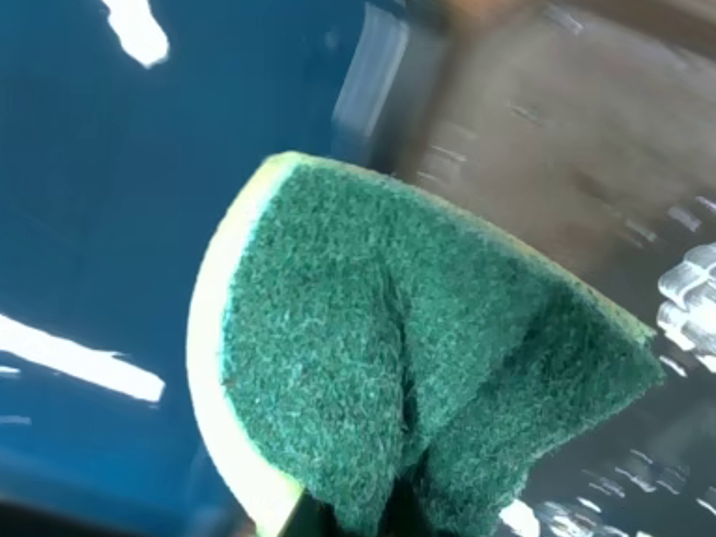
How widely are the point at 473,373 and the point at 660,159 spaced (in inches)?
6.35

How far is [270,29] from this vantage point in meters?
0.20

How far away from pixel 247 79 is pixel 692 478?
24.8 centimetres

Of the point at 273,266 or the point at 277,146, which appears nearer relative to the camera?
the point at 273,266

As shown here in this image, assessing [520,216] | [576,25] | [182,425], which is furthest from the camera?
[182,425]

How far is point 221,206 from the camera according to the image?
222 millimetres

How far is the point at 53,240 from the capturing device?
0.23m

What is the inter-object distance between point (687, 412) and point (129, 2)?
0.864 feet

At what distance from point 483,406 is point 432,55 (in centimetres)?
14.4

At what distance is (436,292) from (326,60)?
134 millimetres

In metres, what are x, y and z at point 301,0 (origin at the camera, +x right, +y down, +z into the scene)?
(-0.018, -0.087, 0.200)

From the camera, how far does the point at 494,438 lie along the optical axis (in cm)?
9.6

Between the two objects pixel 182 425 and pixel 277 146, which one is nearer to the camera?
pixel 277 146

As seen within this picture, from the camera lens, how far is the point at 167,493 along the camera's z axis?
26.2 cm

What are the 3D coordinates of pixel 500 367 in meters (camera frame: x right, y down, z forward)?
(0.023, 0.016, 0.096)

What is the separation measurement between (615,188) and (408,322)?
0.16 meters

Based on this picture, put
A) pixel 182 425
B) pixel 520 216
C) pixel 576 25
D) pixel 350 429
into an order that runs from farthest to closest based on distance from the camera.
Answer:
pixel 182 425 > pixel 520 216 > pixel 576 25 > pixel 350 429

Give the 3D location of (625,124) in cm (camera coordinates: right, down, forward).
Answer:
(9.4, -5.0, 21.3)

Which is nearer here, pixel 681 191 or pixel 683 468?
pixel 681 191

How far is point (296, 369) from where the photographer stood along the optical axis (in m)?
0.09

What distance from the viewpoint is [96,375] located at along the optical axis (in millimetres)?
243

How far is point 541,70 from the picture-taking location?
208mm

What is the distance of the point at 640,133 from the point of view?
0.21m
